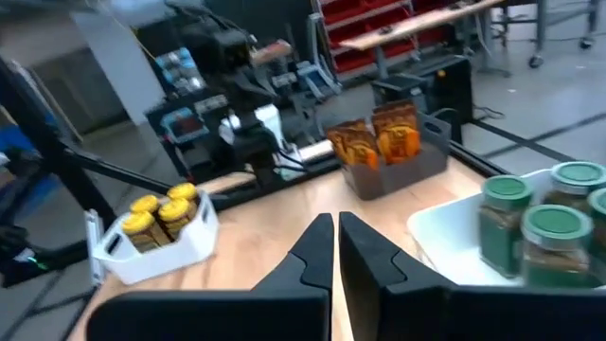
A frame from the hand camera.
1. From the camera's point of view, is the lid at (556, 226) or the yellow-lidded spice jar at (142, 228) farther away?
Comparing the lid at (556, 226) and the yellow-lidded spice jar at (142, 228), the more distant object is the yellow-lidded spice jar.
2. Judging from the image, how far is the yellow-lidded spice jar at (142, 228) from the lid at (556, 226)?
The straight-line distance between the yellow-lidded spice jar at (142, 228) and the lid at (556, 226) is 54.7cm.
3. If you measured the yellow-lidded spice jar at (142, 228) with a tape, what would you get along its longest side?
The physical length of the yellow-lidded spice jar at (142, 228) comes to roughly 7.3cm.
